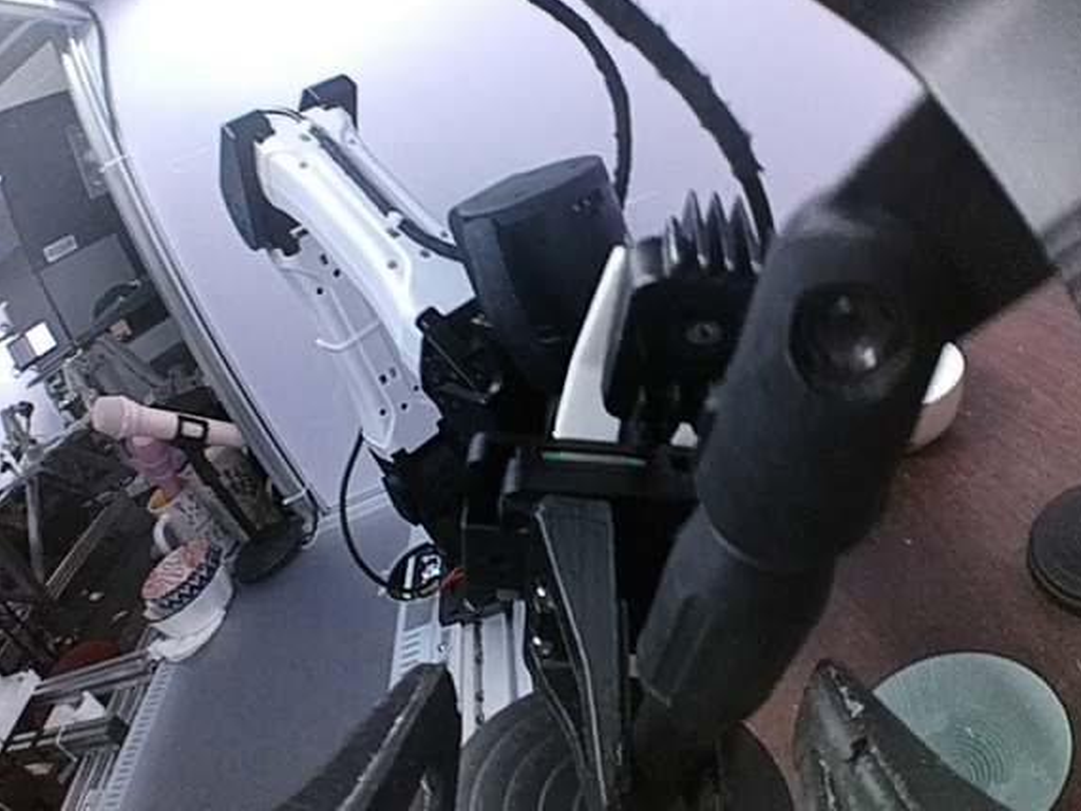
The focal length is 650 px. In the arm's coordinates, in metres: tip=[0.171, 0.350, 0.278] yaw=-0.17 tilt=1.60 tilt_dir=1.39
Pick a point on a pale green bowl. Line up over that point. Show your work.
Pale green bowl: at (996, 724)
Going straight down, the gripper lands: below the picture
Gap right in the picture ~ 0.110 m
Gap up in the picture ~ 0.087 m
Picture right, in the arm's axes = (cos(yaw), sin(yaw)) = (cos(-0.17), sin(-0.17)) = (0.986, -0.169)
Picture up, in the arm's axes = (-sin(yaw), cos(yaw)) = (0.169, 0.986)
Move = gap right * picture right + gap up * picture up = 0.110 * (0.986, -0.169) + 0.087 * (0.169, 0.986) = (0.123, 0.067) m
Goal = tip + move = (0.171, 0.350) + (0.123, 0.067) = (0.294, 0.417) m
Length of the move = sqrt(0.123**2 + 0.067**2) = 0.140 m
Already lined up (within 0.02 m)? 0.140 >= 0.02, so no
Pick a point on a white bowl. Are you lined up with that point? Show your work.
White bowl: at (945, 403)
Going straight down, the gripper lands: below the picture
Gap right in the picture ~ 0.192 m
Gap up in the picture ~ 0.337 m
Picture right, in the arm's axes = (cos(yaw), sin(yaw)) = (cos(-0.17), sin(-0.17)) = (0.986, -0.169)
Picture up, in the arm's axes = (-sin(yaw), cos(yaw)) = (0.169, 0.986)
Move = gap right * picture right + gap up * picture up = 0.192 * (0.986, -0.169) + 0.337 * (0.169, 0.986) = (0.246, 0.300) m
Goal = tip + move = (0.171, 0.350) + (0.246, 0.300) = (0.417, 0.650) m
Length of the move = sqrt(0.246**2 + 0.300**2) = 0.388 m
Lined up (within 0.02 m)? 0.388 >= 0.02, so no
